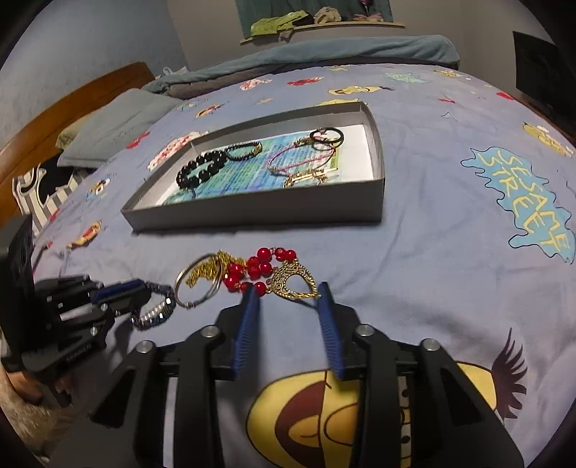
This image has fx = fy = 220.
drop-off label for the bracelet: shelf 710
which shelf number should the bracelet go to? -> the bracelet should go to shelf 710.
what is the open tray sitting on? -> the tray is sitting on the bed.
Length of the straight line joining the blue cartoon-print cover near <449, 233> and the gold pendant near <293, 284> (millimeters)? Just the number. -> 112
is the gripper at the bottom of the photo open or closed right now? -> it's open
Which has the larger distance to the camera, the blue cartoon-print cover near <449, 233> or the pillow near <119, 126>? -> pillow
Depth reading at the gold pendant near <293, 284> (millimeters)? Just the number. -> 130
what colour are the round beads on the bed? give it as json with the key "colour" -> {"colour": "red"}
